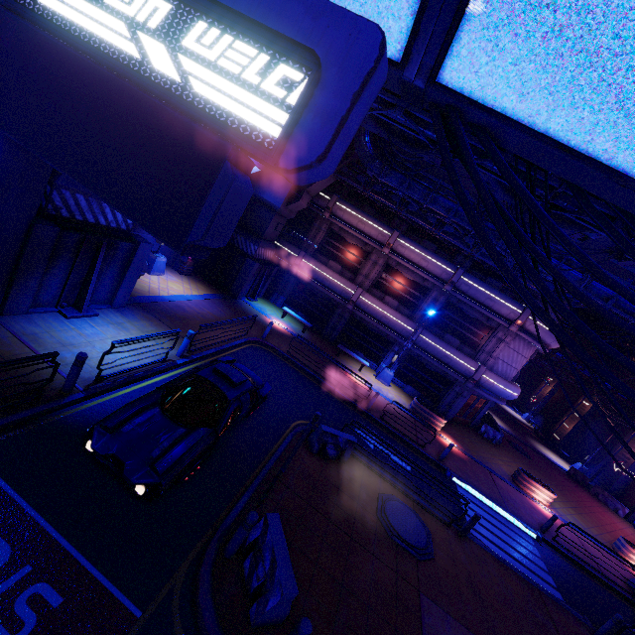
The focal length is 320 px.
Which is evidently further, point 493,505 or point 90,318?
point 493,505

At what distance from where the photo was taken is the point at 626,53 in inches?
114

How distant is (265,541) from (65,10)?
7.71m

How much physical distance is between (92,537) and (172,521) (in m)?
1.39

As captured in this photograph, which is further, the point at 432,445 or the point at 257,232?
the point at 257,232

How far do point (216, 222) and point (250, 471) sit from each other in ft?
27.6

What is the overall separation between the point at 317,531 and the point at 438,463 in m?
9.88

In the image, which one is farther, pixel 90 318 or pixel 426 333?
pixel 426 333

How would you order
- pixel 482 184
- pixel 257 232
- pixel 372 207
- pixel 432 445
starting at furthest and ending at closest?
pixel 372 207 > pixel 257 232 > pixel 432 445 > pixel 482 184

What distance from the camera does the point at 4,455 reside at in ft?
19.3

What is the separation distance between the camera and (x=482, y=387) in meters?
21.8

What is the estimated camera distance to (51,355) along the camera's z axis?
6.61m

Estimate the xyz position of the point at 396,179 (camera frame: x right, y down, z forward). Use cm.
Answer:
(374, -656, 1505)

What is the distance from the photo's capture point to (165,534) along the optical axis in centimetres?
620

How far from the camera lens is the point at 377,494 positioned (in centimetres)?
1071

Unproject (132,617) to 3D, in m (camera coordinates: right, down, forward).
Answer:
(-2.85, 4.63, 4.90)

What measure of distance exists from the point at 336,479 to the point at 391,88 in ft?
33.5

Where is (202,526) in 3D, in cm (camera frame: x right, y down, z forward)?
(-243, 443, 674)

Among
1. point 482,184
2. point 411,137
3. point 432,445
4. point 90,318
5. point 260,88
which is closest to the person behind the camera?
point 260,88

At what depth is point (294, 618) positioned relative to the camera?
5945mm

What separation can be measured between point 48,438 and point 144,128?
738cm

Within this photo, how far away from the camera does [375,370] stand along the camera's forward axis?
78.7 feet

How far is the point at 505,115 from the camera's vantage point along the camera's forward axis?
12.0 feet
